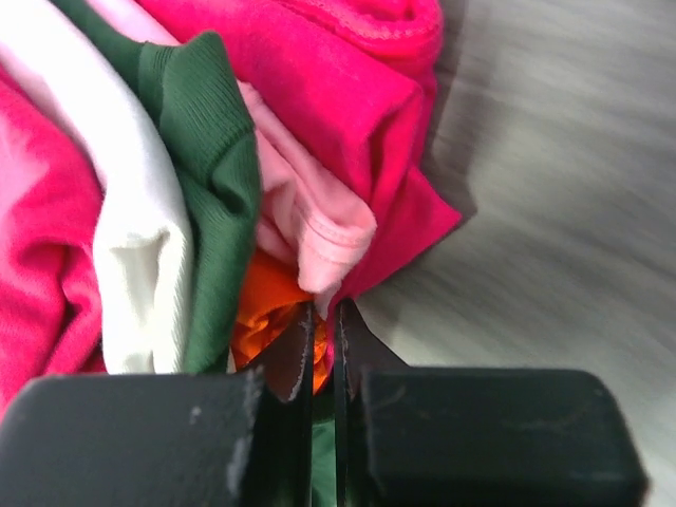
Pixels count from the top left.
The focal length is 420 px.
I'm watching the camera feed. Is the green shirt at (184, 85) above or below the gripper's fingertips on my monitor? above
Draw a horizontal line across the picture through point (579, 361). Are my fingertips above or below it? above
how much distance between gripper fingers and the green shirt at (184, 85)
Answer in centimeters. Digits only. 8.7
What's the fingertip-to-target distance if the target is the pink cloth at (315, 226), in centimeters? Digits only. 5.3
